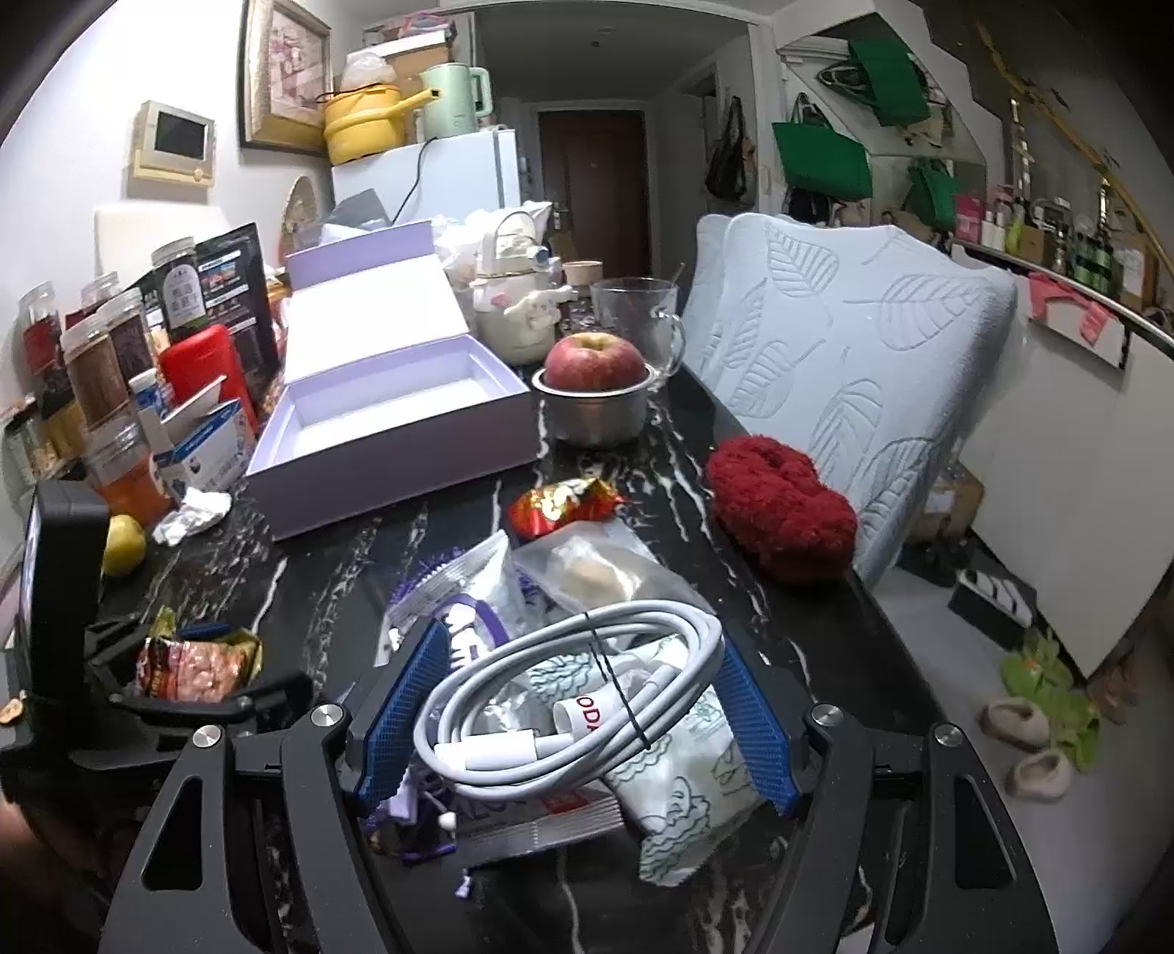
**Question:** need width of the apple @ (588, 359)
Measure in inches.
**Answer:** 2.9 in

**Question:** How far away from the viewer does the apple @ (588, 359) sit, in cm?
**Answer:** 31.1 cm

